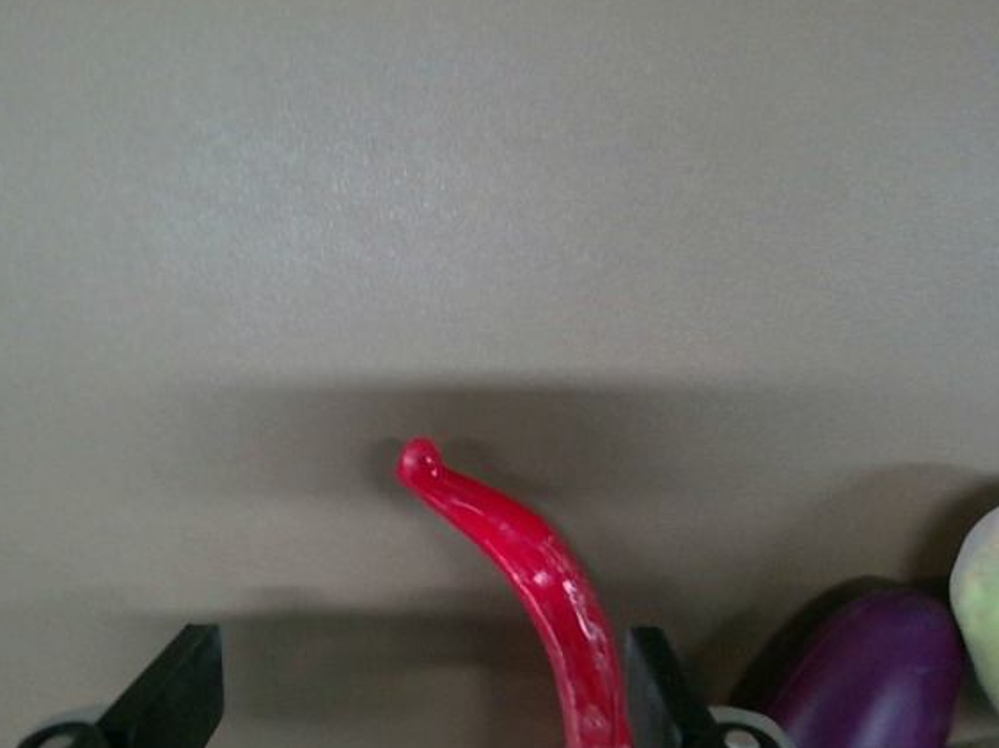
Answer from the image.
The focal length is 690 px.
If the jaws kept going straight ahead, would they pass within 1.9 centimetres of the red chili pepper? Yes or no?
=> No
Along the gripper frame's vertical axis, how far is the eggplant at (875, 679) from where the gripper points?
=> Down: 0.5 centimetres
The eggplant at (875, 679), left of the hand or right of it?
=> Right
